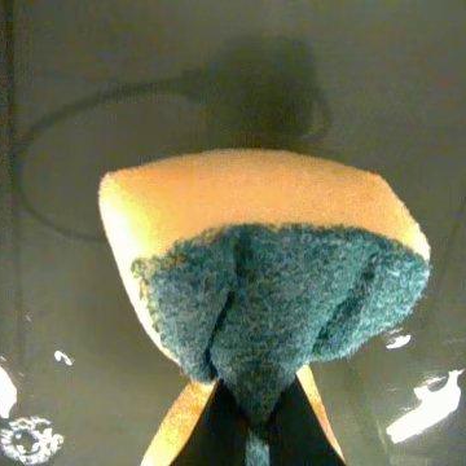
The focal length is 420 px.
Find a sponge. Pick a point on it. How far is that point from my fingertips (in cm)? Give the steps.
Where the fingertips would meet: at (258, 382), depth ≈ 9.5 cm
Sponge: at (268, 241), depth ≈ 7.3 cm
Forward = object depth − fingertip depth = 7.3 − 9.5 = -2.2 cm
Right of the fingertips ≈ 0.2 cm
Down from the fingertips ≈ -3.2 cm
Straight-line distance = √(forward² + right² + down²) = √((-2.2)² + 0.2² + (-3.2)²) = 3.9 cm
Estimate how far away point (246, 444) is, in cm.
6.1
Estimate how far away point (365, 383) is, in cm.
13.2
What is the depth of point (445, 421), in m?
0.137
